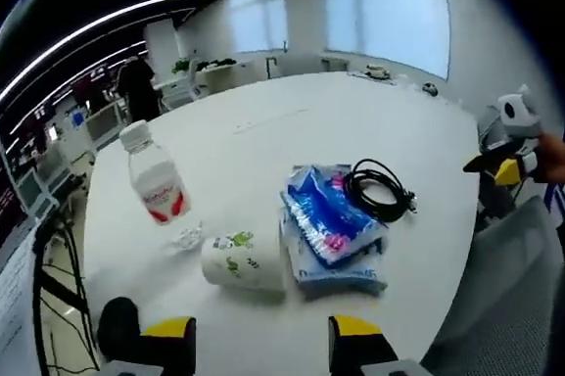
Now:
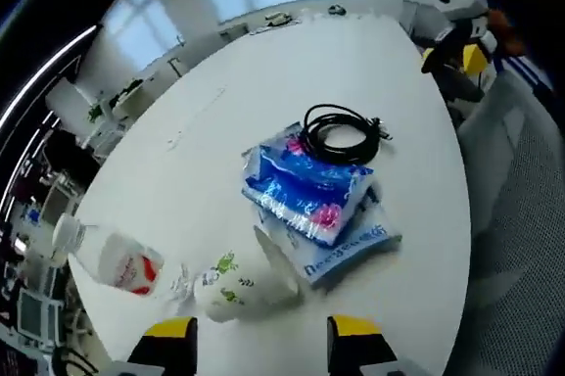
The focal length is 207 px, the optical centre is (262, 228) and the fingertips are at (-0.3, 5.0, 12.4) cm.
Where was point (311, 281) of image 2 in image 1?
[300, 281]
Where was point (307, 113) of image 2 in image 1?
[360, 162]
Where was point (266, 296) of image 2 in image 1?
[261, 280]
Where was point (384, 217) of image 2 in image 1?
[379, 266]
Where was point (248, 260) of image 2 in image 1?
[263, 247]
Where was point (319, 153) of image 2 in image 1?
[354, 196]
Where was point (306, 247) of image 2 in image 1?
[309, 257]
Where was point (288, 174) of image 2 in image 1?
[322, 198]
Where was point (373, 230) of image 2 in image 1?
[366, 271]
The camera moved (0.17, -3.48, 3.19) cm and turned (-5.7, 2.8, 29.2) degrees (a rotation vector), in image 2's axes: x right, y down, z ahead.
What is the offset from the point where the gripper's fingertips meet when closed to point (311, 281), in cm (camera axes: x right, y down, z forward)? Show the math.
In image 1: (300, 281)
Lens distortion: small
Without the rotation = (300, 281) rotated by (5.7, -2.8, -29.2) degrees = (305, 238)
Parallax in y = 238 - 281 = -43 px
Pixels from centre = 238 - 228 = 10 px
Depth = (focal length * move down - pixels from centre * move ahead) / parallax = (207 * (-3.48) - 10 * 3.19) / (-43) = (-720.36 - 31.9) / (-43) = -752.26 / (-43) = 17.5 cm
Right of the camera ~ 4.4 cm
Down from the camera ~ 4.7 cm
Offset = (right, down, depth) - fingertips = (4.4, 4.7, 17.5) - (-0.3, 5.0, 12.4) = (4.7, -0.3, 5.1) cm
Would closing now pinch that exact spot? no
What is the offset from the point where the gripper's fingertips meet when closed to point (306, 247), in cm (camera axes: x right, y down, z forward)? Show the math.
In image 1: (309, 257)
Lens distortion: small
Without the rotation = (309, 257) rotated by (5.7, -2.8, -29.2) degrees = (302, 213)
Parallax in y = 213 - 247 = -34 px
Pixels from centre = 213 - 228 = -15 px
Depth = (focal length * move down - pixels from centre * move ahead) / parallax = (207 * (-3.48) - (-15) * 3.19) / (-34) = (-720.36 - (-47.85)) / (-34) = -672.51 / (-34) = 19.8 cm
Right of the camera = (x - centre x) * depth / focal length = (306 - 262) * 19.8 / 207 = 4.2 cm
Down from the camera = (y - centre y) * depth / focal length = (247 - 228) * 19.8 / 207 = 1.8 cm
Offset = (right, down, depth) - fingertips = (4.2, 1.8, 19.8) - (-0.3, 5.0, 12.4) = (4.5, -3.2, 7.4) cm
Would closing now pinch that exact spot? no
